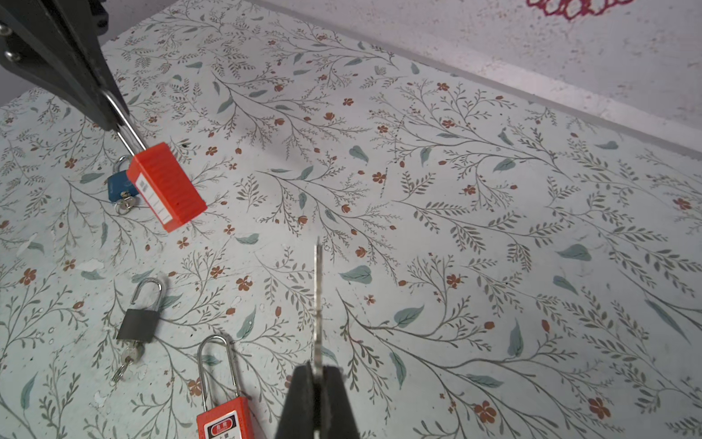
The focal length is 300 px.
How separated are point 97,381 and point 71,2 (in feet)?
0.963

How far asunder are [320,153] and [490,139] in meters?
0.226

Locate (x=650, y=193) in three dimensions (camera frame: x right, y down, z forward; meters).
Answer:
(0.336, -0.028, 0.382)

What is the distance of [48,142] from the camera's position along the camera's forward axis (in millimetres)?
410

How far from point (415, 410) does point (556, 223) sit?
0.801 feet

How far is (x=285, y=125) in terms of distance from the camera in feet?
1.418

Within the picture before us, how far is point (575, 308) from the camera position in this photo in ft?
1.029

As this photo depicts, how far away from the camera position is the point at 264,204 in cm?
36.3

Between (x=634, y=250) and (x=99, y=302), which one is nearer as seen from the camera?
(x=99, y=302)

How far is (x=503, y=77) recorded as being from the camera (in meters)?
0.499

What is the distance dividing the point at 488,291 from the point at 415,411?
0.423 ft

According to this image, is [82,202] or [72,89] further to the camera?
[82,202]

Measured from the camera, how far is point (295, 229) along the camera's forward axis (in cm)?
34.8

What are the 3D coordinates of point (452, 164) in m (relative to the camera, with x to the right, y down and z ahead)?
(0.127, -0.066, 0.399)

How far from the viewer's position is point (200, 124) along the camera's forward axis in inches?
16.97

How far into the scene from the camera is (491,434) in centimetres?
26.1
